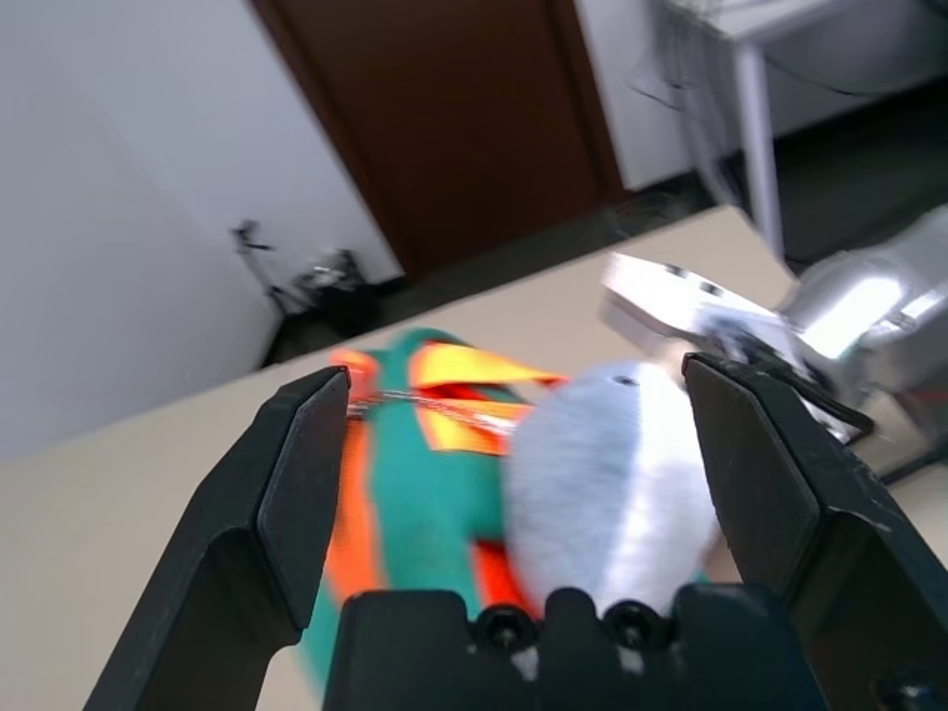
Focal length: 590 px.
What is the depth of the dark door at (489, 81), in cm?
200.7
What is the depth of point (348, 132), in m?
2.07
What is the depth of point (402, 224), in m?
2.31
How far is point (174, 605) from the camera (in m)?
0.07
